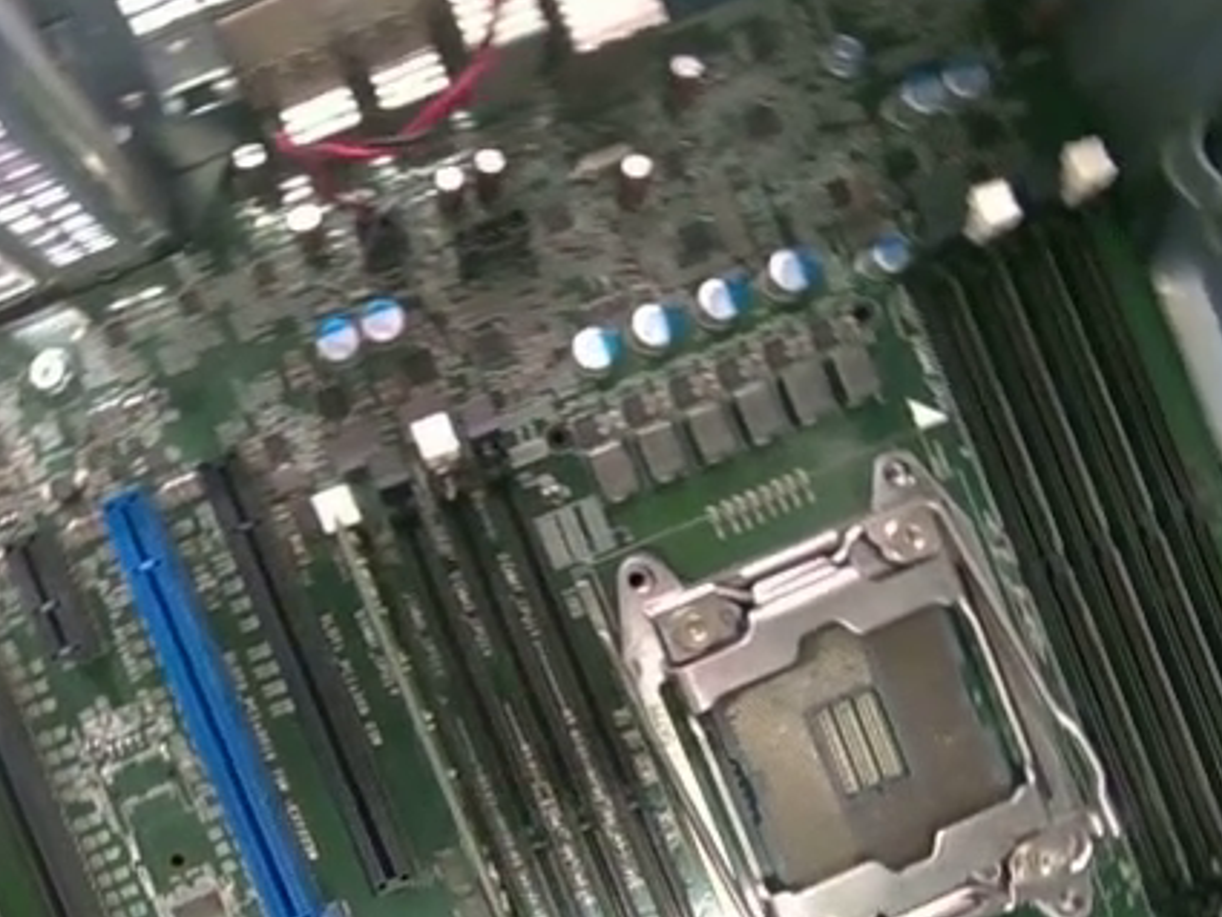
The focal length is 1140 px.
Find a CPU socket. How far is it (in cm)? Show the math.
Position in the image: (869, 743)
Endpoints: (685, 812), (1034, 662)
Apparent size = √((1034 - 685)² + (812 - 662)²) = 380 px
Actual size ≈ 7.5 cm
Distance = focal length · actual size / apparent size = 1140 · 7.5 / 380 = 22.5 cm
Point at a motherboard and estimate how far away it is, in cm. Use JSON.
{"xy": [639, 550], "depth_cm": 22.7}
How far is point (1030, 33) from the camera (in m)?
0.228
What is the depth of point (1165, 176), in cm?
21.4
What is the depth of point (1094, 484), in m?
0.228
